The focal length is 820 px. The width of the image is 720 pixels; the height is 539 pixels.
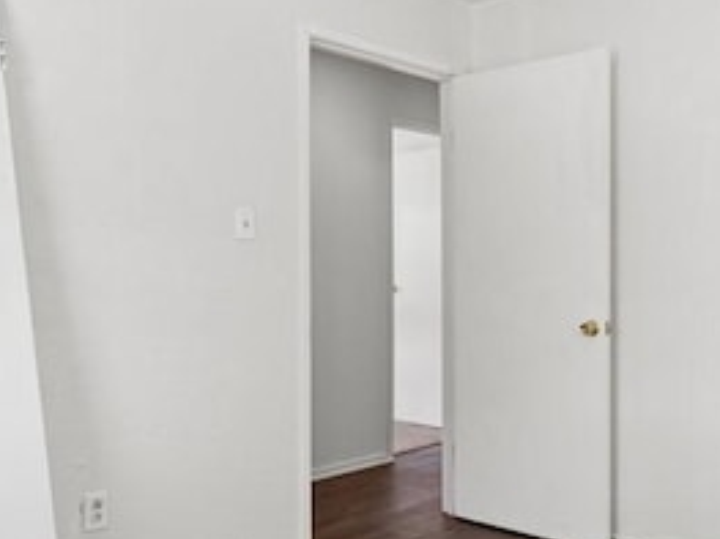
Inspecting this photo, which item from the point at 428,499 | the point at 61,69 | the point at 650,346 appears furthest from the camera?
the point at 428,499

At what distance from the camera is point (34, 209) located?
2679 millimetres

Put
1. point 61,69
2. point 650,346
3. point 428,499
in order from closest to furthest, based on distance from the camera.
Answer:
point 61,69, point 650,346, point 428,499

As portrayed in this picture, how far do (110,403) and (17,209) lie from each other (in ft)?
2.23

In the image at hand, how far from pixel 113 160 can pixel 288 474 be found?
131cm

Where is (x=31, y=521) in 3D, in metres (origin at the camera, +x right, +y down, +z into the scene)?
(-0.86, 0.68, 2.42)

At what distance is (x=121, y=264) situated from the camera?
2.84m

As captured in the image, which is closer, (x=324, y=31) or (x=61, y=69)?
(x=61, y=69)

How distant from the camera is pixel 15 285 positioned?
8.14 ft

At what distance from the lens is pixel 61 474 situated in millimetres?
2716

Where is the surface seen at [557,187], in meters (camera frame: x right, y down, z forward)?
(0.86, -0.35, 3.44)

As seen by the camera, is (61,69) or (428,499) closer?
(61,69)

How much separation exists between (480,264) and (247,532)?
5.03 ft

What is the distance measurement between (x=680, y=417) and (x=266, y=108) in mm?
2008

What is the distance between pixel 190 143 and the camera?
3.01 meters

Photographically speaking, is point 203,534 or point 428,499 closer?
point 203,534

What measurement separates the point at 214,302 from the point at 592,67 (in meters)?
1.77

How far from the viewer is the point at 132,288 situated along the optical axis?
2.87 meters

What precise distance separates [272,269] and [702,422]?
177 centimetres

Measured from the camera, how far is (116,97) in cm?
284

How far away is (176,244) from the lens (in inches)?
117

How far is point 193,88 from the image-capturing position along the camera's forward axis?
301 centimetres

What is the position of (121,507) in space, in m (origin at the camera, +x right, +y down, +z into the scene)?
(-0.74, 0.78, 2.84)
